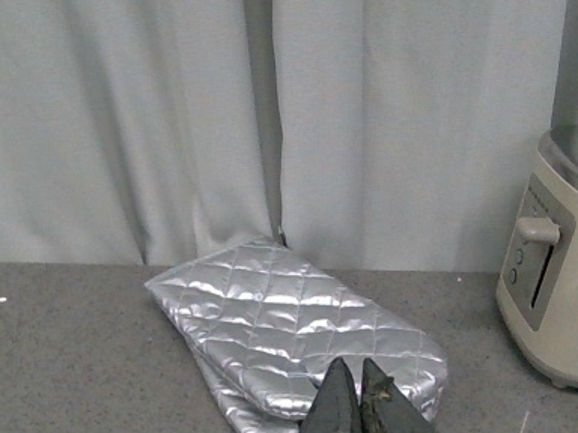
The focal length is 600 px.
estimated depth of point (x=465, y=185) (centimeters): 62
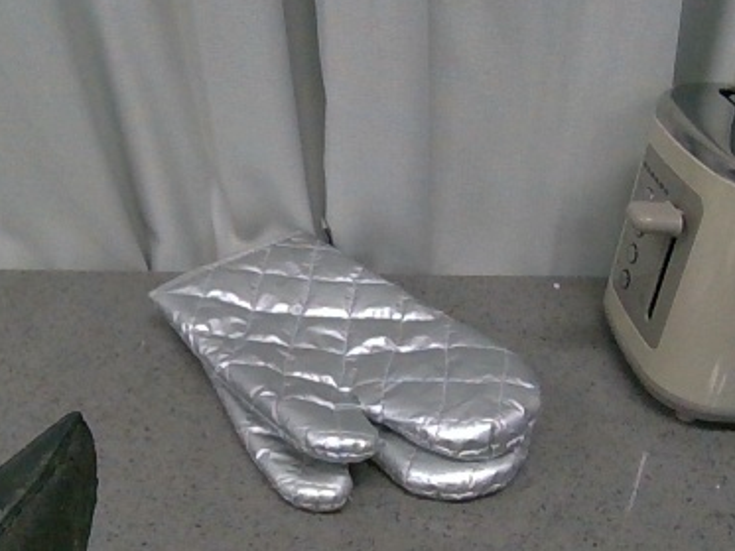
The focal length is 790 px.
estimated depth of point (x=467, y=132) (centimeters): 62
